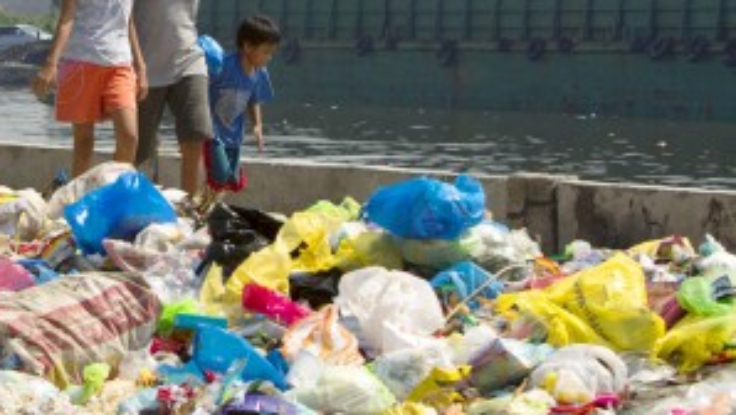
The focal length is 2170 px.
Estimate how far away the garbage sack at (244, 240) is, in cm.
668.2
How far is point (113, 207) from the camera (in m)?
6.809
